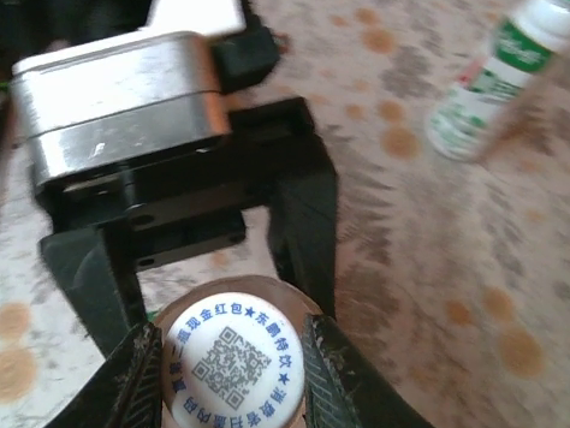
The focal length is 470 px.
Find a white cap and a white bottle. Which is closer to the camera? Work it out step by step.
White cap: at (233, 361), depth: about 8.6 cm
White bottle: at (548, 22), depth: about 33.3 cm
Depths: 8.6 < 33.3
Answer: white cap
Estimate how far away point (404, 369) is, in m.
0.368
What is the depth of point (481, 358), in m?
0.375
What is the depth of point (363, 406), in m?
0.062
